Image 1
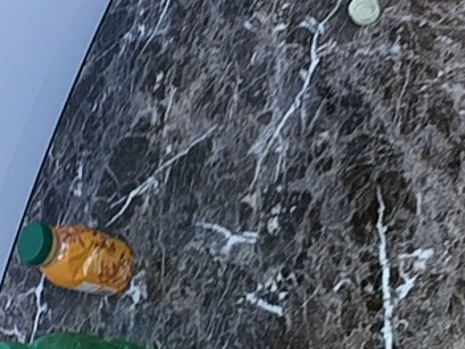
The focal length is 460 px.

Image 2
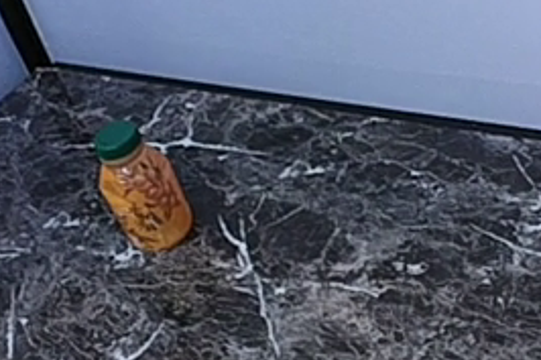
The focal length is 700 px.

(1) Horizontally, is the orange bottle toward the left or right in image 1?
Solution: Left.
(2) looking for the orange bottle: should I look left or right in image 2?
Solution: Left.
